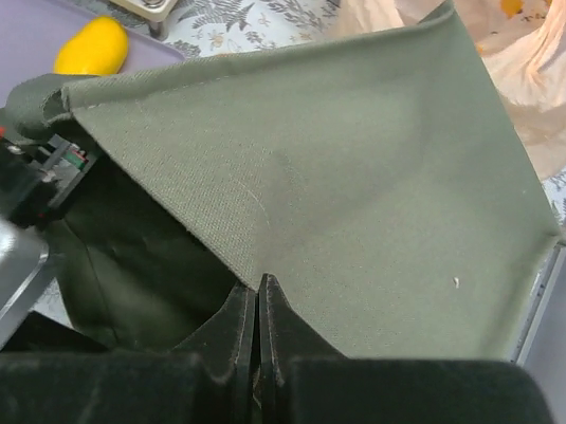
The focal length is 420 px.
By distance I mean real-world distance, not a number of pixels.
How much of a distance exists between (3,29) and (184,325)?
488 millimetres

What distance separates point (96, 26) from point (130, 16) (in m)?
0.08

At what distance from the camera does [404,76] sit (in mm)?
263

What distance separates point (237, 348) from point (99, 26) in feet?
1.67

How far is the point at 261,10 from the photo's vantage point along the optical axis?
586 mm

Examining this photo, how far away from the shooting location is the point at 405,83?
0.864ft

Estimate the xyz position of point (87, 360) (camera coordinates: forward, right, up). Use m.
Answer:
(0.033, -0.016, -0.012)

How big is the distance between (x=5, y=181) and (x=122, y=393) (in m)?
0.11

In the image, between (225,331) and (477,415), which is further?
(225,331)

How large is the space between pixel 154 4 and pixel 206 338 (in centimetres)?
49.6

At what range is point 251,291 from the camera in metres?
0.12

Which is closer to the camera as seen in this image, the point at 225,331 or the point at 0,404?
the point at 0,404

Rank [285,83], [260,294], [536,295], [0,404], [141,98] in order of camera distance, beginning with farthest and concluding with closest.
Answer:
[536,295], [285,83], [141,98], [260,294], [0,404]

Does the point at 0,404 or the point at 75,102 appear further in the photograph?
the point at 75,102

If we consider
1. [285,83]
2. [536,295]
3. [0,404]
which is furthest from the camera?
[536,295]

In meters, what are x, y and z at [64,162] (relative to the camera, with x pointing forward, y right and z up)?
(0.166, -0.089, 0.020)

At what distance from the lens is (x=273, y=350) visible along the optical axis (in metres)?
0.08

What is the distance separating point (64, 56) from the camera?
1.512ft

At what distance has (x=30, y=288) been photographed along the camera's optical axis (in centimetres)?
12.1

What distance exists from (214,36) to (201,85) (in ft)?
1.41

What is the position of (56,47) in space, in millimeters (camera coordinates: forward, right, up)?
(514, -285, 207)

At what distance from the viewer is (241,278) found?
13.3 cm

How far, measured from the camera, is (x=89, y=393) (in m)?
0.03
